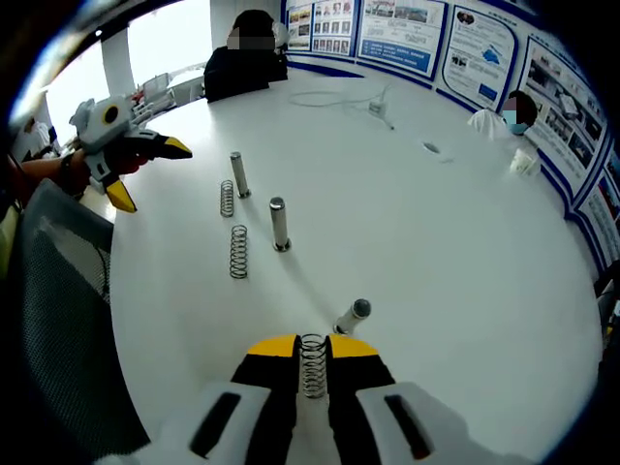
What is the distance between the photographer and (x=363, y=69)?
1.994m

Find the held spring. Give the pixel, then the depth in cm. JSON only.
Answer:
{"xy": [312, 363], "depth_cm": 13.4}

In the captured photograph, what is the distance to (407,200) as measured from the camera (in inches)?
9.64

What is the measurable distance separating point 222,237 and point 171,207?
0.103 metres

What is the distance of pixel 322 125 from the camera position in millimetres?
363

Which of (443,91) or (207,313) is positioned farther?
(443,91)

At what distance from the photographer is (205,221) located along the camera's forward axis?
0.684ft

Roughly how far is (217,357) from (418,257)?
0.696 feet

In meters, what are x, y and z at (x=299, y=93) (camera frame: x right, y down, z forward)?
(-0.044, -0.455, 0.519)

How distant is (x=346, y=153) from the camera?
0.300 meters

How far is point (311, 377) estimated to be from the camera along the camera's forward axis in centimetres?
12.7

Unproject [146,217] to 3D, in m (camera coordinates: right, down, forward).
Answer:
(-0.229, -0.029, 0.208)

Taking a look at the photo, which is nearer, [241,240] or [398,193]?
[241,240]

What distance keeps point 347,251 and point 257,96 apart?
0.589 m

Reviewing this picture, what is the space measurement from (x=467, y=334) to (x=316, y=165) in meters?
0.283

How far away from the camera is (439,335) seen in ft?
0.479

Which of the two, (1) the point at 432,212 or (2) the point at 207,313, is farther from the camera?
(1) the point at 432,212

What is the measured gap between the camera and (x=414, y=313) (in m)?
0.160
